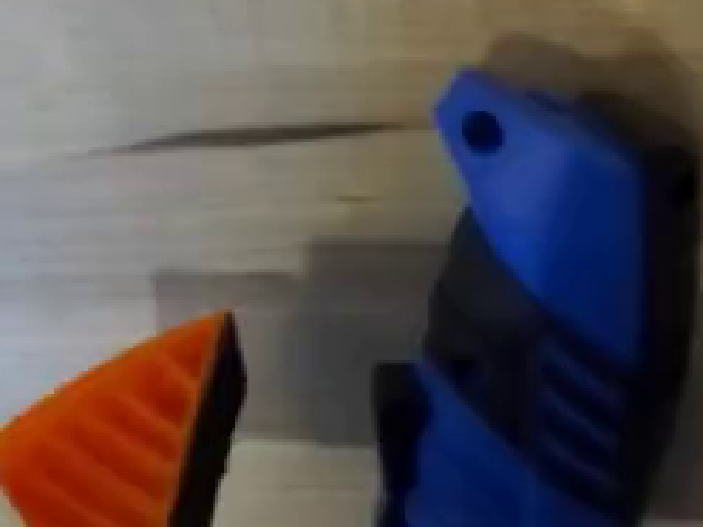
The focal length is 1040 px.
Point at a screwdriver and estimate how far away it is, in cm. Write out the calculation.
Position in the image: (531, 395)
Endpoints: (372, 397), (662, 463)
Size in the image = sqrt((662 - 372)^2 + (463 - 397)^2) = 297 px
Real size: about 5.4 cm
Distance from the camera = focal length * real size / size in the image = 1040 * 5.4 / 297 = 18.9 cm
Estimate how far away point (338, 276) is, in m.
0.210
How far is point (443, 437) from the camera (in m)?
0.184
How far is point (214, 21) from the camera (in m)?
0.190
